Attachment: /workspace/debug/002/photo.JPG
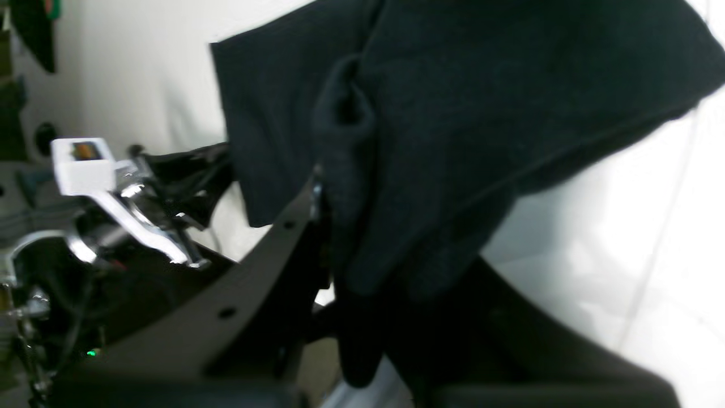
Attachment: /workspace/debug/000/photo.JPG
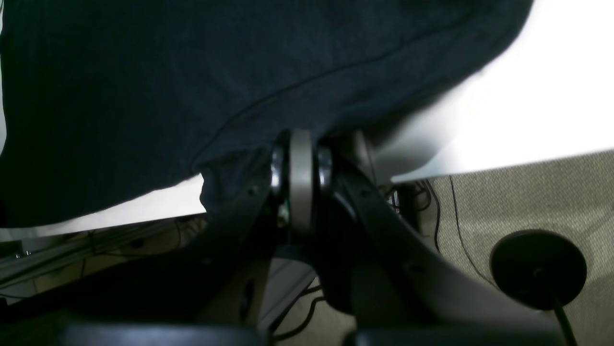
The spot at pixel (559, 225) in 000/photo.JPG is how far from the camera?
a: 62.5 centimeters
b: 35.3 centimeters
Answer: a
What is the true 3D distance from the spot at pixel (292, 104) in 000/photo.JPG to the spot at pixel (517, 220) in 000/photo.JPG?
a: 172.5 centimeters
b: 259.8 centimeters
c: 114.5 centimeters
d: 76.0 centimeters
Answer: d
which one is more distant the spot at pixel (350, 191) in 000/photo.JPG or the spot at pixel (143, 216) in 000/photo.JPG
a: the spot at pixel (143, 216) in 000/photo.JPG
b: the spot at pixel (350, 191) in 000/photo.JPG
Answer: a
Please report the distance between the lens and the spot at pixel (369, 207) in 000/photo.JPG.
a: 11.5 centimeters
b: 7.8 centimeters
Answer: b
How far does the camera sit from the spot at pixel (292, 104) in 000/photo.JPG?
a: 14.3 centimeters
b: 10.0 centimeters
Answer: a
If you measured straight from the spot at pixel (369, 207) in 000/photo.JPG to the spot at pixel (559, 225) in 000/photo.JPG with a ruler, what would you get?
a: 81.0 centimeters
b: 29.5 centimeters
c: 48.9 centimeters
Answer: a
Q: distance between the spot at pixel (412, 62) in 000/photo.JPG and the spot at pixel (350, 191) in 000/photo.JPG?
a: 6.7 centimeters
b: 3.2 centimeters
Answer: a
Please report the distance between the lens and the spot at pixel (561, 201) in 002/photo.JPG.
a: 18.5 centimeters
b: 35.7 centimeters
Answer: a
